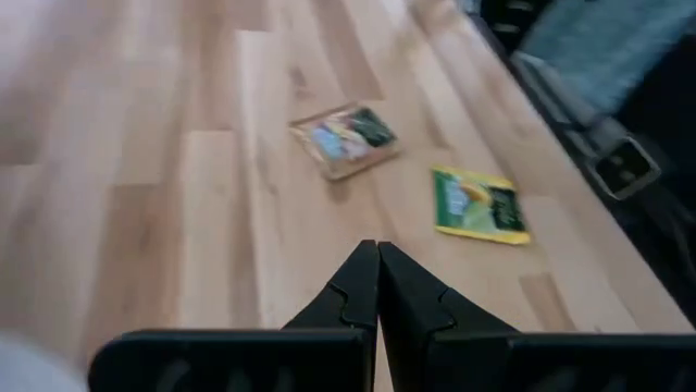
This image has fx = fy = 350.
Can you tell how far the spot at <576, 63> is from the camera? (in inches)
Approximately 85.6 in.
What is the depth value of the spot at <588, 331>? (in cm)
Approximately 24.1 cm.
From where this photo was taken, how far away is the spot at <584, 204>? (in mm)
Approximately 318 mm.
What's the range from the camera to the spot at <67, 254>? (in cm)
Approximately 19.6 cm.
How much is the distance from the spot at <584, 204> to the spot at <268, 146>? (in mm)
Approximately 285 mm.
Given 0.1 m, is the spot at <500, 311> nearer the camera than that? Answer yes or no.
No.
